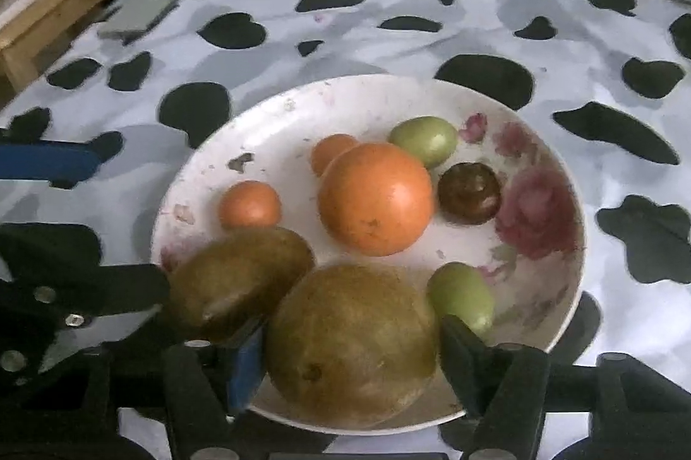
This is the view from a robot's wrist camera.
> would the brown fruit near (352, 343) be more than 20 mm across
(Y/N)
Y.
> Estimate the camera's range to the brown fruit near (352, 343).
112 mm.
